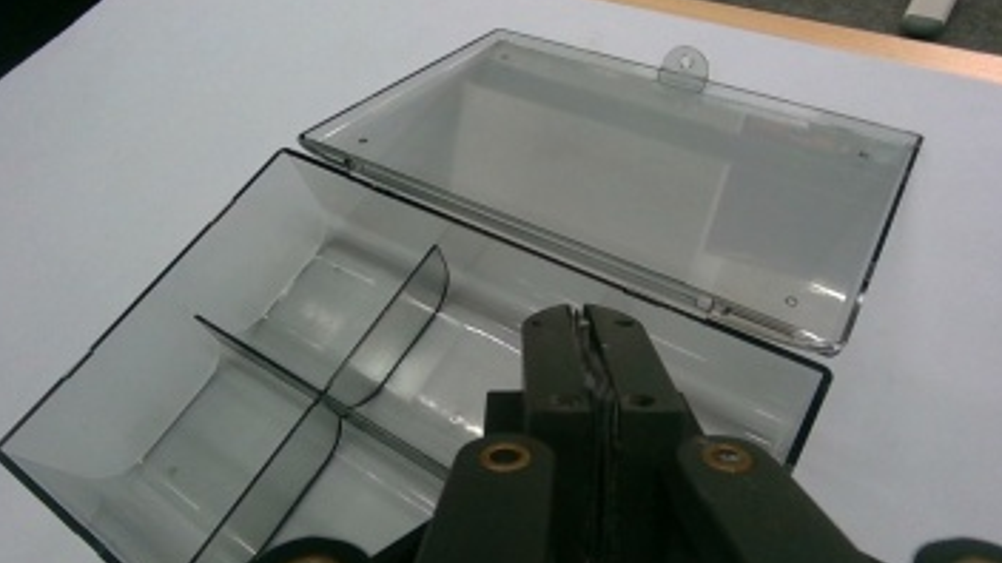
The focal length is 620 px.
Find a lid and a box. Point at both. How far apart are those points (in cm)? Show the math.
Lid: pixel (710, 191), depth ≈ 22.3 cm
Box: pixel (550, 174), depth ≈ 23.8 cm
Offset across the image ≈ 5.8 cm
Depth offset = 23.8 − 22.3 = 1.5 cm
Straight-line distance = √(offset across the image² + depth offset²) = √(5.8² + 1.5²) = 6.0 cm
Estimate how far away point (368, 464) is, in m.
0.190
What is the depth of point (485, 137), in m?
0.252
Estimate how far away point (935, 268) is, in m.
0.196
